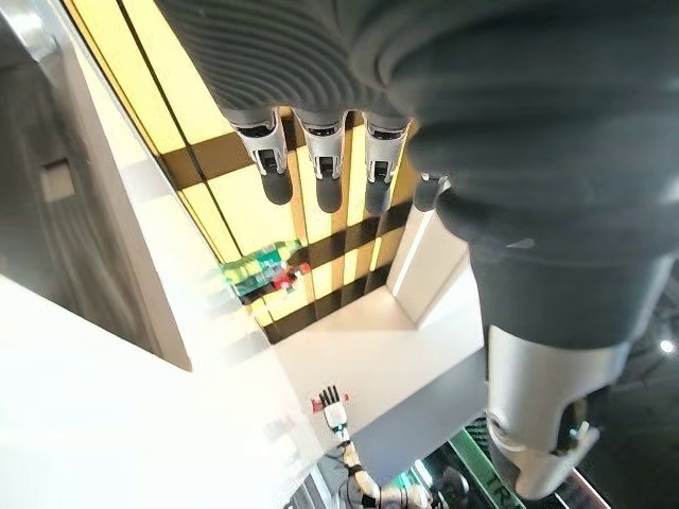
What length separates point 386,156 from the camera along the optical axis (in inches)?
5.90

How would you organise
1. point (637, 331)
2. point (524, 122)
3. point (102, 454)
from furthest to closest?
point (102, 454) > point (637, 331) > point (524, 122)

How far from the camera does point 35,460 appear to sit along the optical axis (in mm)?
78

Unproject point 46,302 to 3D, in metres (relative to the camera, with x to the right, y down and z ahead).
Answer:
(-0.091, 0.009, 0.101)

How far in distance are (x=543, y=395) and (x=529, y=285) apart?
0.038 meters

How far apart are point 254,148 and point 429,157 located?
9.0cm

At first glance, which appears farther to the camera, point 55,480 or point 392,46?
point 55,480

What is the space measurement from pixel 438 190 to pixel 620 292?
0.098 metres

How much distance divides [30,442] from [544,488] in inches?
6.52

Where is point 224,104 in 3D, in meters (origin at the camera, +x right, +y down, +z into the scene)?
(-0.034, -0.046, 0.092)

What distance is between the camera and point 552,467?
0.378 ft

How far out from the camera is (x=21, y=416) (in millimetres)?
79

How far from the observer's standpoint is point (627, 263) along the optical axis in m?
0.063

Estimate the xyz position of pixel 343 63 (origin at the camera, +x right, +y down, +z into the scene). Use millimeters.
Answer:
(-1, -44, 70)

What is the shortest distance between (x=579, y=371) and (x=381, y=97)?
3.25 inches

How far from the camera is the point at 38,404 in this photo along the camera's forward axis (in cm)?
8.5

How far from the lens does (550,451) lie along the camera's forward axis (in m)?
0.107

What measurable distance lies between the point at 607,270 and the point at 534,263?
0.49 inches

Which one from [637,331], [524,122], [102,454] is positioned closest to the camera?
[524,122]

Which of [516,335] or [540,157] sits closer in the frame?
[540,157]

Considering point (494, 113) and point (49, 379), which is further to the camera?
point (49, 379)

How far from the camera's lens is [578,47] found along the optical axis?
0.045 m

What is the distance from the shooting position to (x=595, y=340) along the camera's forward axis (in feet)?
0.248
